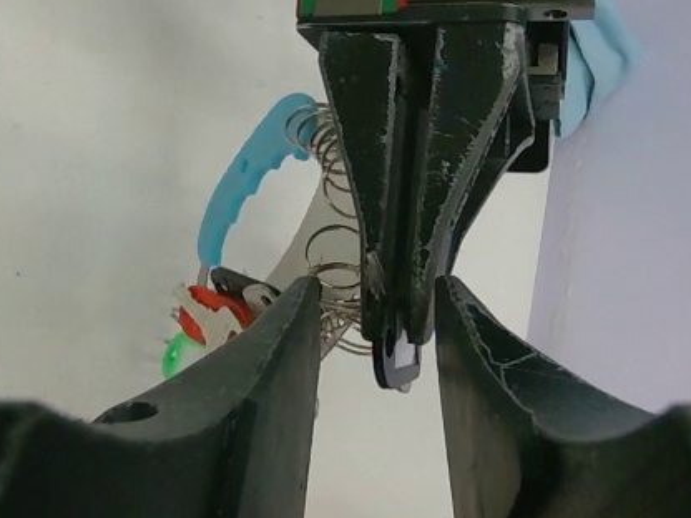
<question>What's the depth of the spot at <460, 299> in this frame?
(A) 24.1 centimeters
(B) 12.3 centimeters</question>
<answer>B</answer>
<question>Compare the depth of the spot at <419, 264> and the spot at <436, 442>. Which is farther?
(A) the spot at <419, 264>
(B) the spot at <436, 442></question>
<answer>B</answer>
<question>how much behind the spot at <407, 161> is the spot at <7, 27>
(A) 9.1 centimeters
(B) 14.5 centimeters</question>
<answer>B</answer>
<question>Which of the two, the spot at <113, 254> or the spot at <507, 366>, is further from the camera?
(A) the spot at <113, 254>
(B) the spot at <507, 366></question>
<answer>A</answer>
